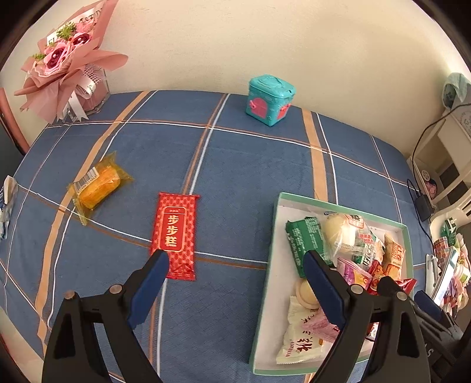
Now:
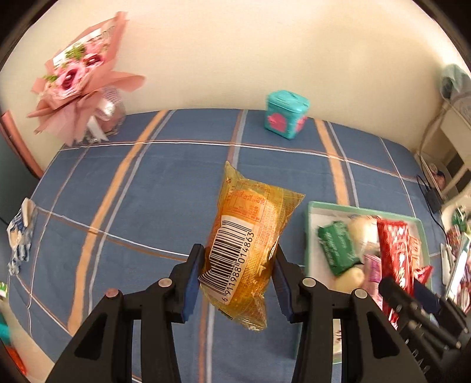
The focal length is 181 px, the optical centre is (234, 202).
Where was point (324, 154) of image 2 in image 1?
[306, 144]
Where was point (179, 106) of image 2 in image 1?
[162, 87]
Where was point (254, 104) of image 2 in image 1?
[238, 88]
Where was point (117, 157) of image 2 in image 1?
[94, 136]
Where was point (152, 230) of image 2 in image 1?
[113, 211]
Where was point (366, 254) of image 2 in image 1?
[340, 257]
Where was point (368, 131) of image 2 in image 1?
[360, 128]
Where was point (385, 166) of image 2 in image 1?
[373, 165]
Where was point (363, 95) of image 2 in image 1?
[357, 89]
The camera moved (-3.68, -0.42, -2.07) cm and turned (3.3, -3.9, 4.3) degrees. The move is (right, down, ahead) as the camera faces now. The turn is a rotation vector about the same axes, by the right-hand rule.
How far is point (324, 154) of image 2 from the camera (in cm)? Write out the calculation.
Same point in image 1: (306, 144)
Lens distortion: too large to triangulate
Depth by eye: about 34.5 cm
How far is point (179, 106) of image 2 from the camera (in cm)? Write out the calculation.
Same point in image 1: (162, 87)
Lens distortion: too large to triangulate
Depth by eye: about 47.6 cm
